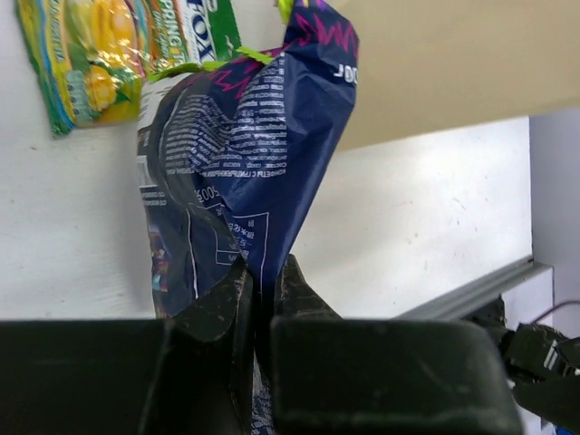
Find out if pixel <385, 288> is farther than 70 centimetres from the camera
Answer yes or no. No
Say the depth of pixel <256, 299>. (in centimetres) 10.9 centimetres
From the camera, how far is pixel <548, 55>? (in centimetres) 18.2 centimetres
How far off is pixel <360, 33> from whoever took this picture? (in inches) 10.4 inches
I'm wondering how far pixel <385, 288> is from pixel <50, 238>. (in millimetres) 390 millimetres
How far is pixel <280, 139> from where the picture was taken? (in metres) 0.123 metres
